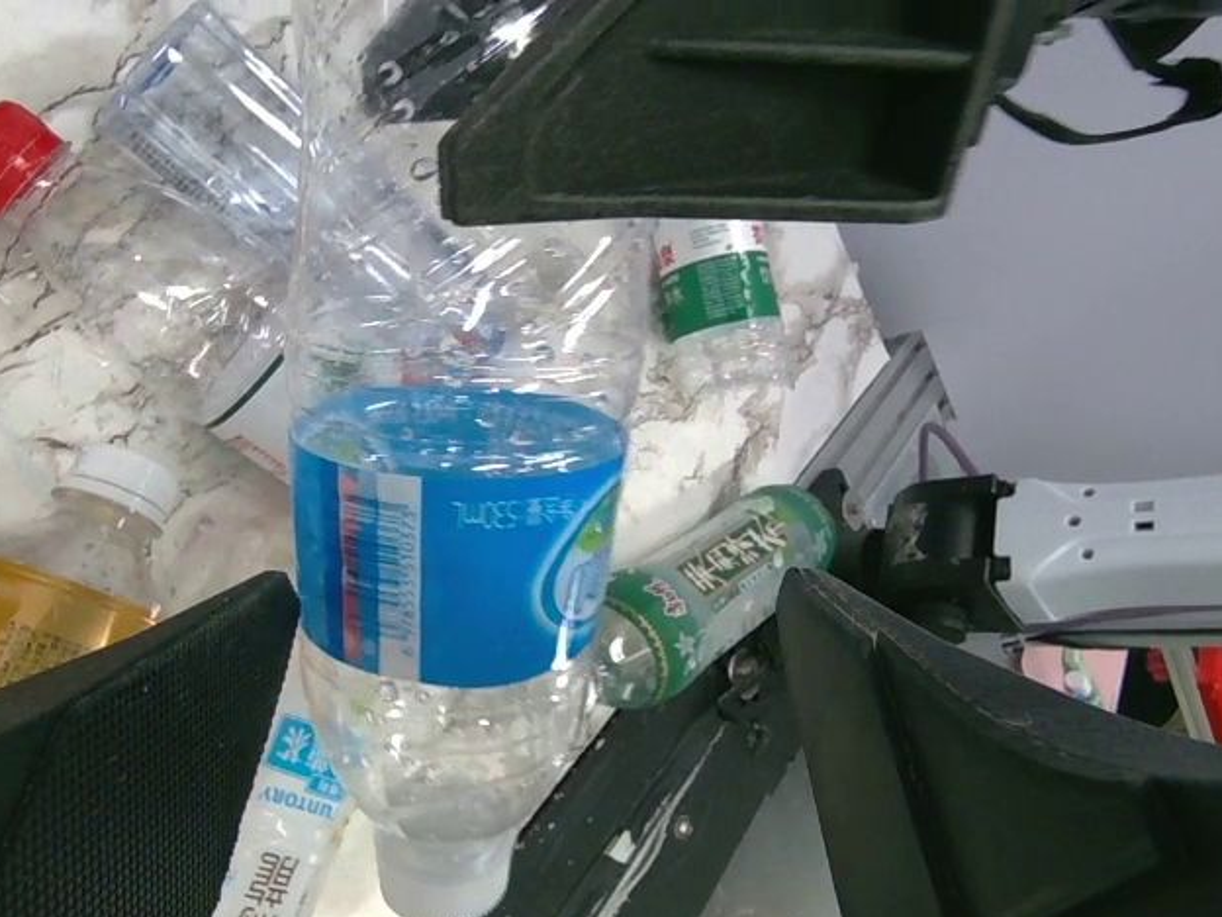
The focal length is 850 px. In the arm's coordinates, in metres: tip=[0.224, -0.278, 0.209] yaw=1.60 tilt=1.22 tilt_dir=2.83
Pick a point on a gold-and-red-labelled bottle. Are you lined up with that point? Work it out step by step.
Gold-and-red-labelled bottle: at (40, 596)
Where the gripper would land if lowered straight down: (534, 586)
Error right in the picture ≈ -0.049 m
Error up in the picture ≈ 0.003 m
Picture right, in the arm's axes = (cos(yaw), sin(yaw)) = (cos(1.60), sin(1.60)) = (-0.029, 1.000)
Picture up, in the arm's axes = (-sin(yaw), cos(yaw)) = (-1.000, -0.029)
Move = error right * picture right + error up * picture up = -0.049 * (-0.029, 1.000) + 0.003 * (-1.000, -0.029) = (-0.002, -0.049) m
New position = tip + move = (0.224, -0.278) + (-0.002, -0.049) = (0.222, -0.327) m
Length of the move = sqrt((-0.002)^2 + (-0.049)^2) = 0.049 m
Lined up (within 0.02 m)? 0.049 >= 0.02, so no
